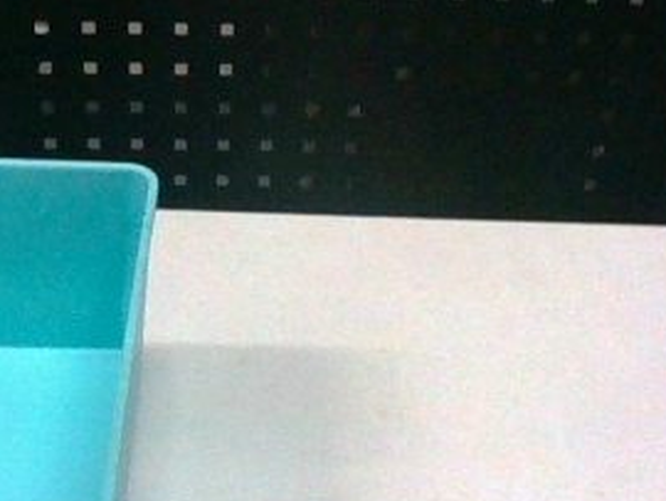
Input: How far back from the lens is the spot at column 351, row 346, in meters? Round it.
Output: It's about 0.48 meters away.
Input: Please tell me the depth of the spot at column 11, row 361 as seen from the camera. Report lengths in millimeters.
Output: It's 445 millimeters away.
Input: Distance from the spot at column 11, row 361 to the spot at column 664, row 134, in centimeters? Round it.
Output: Somewhere around 65 centimeters.
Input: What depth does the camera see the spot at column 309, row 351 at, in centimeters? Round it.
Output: 48 centimeters, roughly.
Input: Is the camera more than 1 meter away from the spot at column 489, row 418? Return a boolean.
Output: false
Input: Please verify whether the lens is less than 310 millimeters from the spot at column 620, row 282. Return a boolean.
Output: false
